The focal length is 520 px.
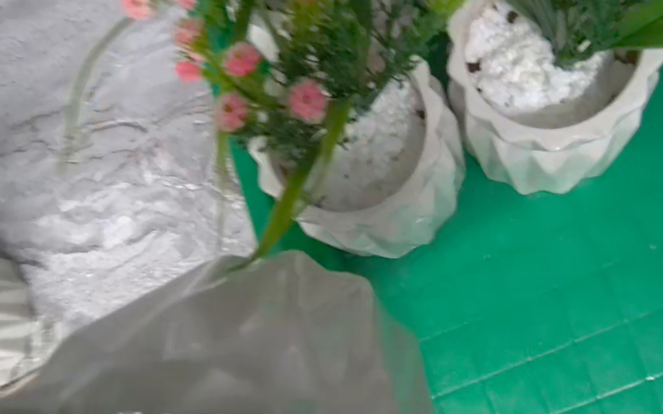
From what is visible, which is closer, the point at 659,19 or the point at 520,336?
the point at 659,19

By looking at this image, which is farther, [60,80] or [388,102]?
[60,80]

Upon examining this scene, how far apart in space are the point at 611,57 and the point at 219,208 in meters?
0.229

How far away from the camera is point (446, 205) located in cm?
26.3

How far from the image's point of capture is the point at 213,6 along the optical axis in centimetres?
18.5

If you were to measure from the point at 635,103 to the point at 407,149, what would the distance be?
0.310 feet

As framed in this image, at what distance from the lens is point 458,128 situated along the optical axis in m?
0.239

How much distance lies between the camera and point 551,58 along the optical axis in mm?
215

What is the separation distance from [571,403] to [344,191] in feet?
0.498

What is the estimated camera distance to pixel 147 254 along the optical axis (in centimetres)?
34.2

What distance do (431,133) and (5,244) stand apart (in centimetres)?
30.1

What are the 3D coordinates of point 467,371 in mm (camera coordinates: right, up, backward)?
(73, -81, -265)

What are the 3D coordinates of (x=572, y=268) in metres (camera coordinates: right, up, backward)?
(0.127, -0.030, -0.256)

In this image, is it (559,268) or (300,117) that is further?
(559,268)

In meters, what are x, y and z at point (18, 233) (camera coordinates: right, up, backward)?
(-0.197, -0.018, -0.376)

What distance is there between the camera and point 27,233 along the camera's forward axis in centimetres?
37.4

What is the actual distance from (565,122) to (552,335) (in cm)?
10.7

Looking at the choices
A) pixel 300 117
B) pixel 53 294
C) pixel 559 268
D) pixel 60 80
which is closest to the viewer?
pixel 300 117

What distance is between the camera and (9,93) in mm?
402

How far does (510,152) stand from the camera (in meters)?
0.214

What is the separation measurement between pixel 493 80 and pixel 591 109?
42mm

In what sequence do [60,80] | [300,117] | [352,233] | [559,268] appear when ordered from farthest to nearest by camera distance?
1. [60,80]
2. [559,268]
3. [352,233]
4. [300,117]

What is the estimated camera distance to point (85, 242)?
0.358 metres
